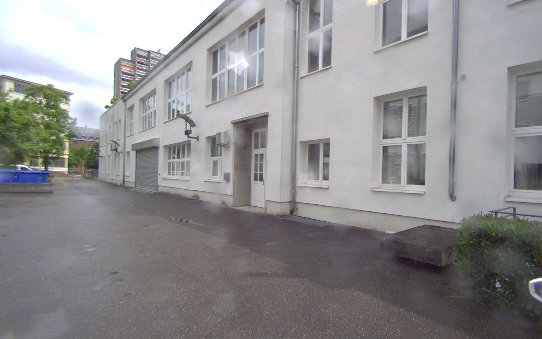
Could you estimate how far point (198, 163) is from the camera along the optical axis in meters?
14.5

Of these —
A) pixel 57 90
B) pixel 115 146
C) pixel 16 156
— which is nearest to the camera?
pixel 16 156

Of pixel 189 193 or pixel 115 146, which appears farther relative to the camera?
pixel 115 146

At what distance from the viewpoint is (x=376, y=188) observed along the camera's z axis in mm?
7284

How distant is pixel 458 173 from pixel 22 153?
32090 millimetres

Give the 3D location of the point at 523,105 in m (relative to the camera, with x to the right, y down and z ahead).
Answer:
(5.92, -1.50, 6.56)

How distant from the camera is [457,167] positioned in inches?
233

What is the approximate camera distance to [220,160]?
495 inches

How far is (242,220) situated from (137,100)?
58.8 ft

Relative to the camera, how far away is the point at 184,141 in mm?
16772

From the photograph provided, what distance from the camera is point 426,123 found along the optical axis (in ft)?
21.0

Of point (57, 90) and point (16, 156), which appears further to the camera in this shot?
point (57, 90)

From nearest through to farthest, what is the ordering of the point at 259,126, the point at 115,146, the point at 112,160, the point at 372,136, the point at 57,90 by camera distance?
the point at 372,136
the point at 259,126
the point at 115,146
the point at 112,160
the point at 57,90

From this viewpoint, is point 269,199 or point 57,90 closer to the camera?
point 269,199

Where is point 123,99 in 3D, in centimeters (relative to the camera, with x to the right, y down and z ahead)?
(-1510, -699, 2802)

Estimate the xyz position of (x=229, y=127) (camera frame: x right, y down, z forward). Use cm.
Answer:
(-187, -184, 1202)

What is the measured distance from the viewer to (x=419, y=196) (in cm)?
652

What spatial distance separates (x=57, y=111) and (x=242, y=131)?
160ft

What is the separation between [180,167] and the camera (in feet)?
68.0

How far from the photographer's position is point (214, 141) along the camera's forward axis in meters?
12.2

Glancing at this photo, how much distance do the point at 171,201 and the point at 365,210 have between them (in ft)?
29.4

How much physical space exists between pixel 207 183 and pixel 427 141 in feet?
32.9

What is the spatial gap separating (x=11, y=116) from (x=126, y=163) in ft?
29.7
